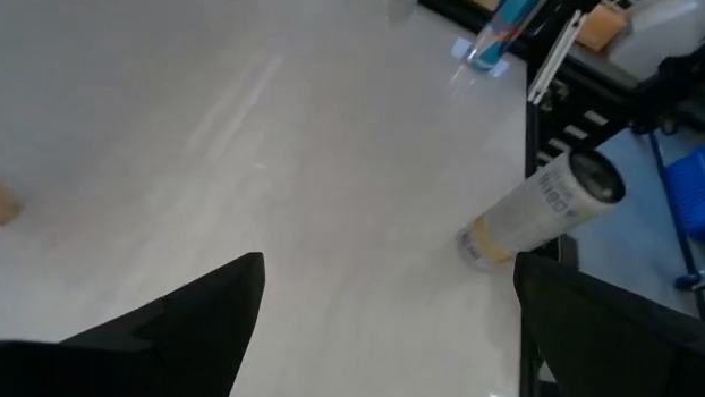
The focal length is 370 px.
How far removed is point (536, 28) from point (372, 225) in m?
0.508

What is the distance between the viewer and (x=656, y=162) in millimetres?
2290

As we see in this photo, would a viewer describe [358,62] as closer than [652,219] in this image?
Yes

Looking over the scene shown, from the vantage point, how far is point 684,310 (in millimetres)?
1690

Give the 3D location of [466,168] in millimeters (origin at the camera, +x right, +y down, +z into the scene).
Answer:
(146, -38, 470)

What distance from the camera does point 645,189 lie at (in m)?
2.090

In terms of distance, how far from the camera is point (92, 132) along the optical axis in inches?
13.00

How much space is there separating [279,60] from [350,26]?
0.146 metres

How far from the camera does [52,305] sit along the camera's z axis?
25.8cm

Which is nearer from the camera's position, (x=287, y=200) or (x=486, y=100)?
(x=287, y=200)

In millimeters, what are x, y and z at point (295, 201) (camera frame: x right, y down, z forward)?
(-57, 3, 364)

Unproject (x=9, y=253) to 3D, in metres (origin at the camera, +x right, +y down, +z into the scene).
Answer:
(-0.251, 0.040, 0.265)

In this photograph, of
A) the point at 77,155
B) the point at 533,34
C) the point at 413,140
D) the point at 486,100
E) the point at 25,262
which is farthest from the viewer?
the point at 533,34

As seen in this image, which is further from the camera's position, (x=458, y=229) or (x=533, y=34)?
(x=533, y=34)

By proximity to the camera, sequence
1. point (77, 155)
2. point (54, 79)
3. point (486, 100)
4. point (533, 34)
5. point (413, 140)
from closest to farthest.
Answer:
point (77, 155) < point (54, 79) < point (413, 140) < point (486, 100) < point (533, 34)

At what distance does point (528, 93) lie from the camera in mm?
611

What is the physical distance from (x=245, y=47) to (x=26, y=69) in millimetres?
214

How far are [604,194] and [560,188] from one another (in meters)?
0.031

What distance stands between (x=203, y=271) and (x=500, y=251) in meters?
0.276

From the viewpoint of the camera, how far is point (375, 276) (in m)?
0.353

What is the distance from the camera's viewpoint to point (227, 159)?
36.2cm

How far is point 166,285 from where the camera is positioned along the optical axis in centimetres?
28.9

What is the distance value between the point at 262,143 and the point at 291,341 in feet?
0.658
